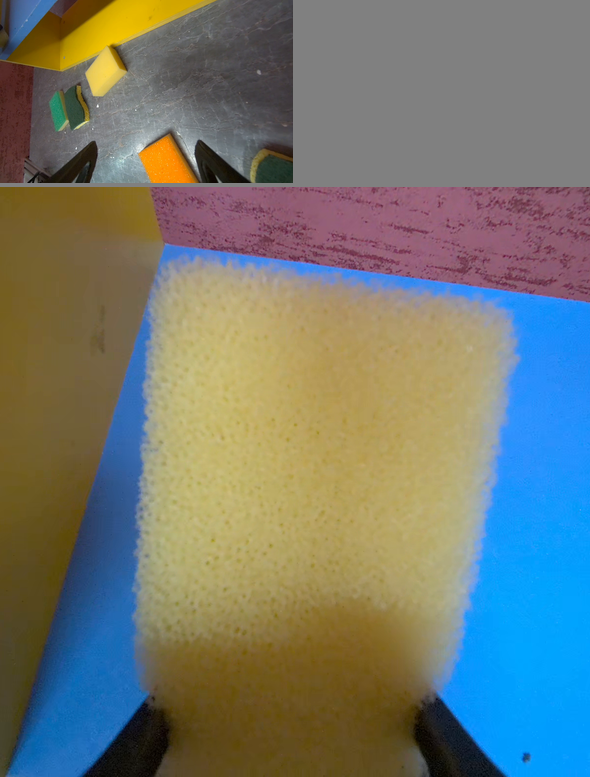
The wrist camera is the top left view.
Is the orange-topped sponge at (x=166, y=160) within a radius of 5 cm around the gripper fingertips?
No
